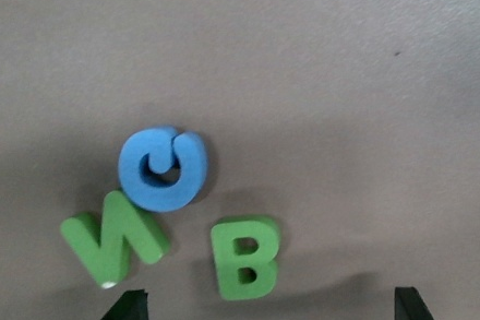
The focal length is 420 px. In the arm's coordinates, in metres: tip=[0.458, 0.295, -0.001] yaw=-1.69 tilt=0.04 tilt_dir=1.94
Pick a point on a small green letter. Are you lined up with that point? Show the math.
Small green letter: at (244, 241)
Spot straight below the gripper: (271, 296)
Gap right in the image ≈ -0.009 m
Gap up in the image ≈ 0.020 m
Image right, in the arm's axes = (cos(yaw), sin(yaw)) = (cos(-1.69), sin(-1.69)) = (-0.119, -0.993)
Image up, in the arm's axes = (-sin(yaw), cos(yaw)) = (0.993, -0.119)
Move = gap right × image right + gap up × image up = -0.009 × (-0.119, -0.993) + 0.020 × (0.993, -0.119) = (0.021, 0.007) m
Goal = tip + move = (0.458, 0.295) + (0.021, 0.007) = (0.479, 0.302) m
Length of the move = √(0.021² + 0.007²) = 0.022 m
Lined up (within 0.02 m)? 0.022 ≥ 0.02, so no
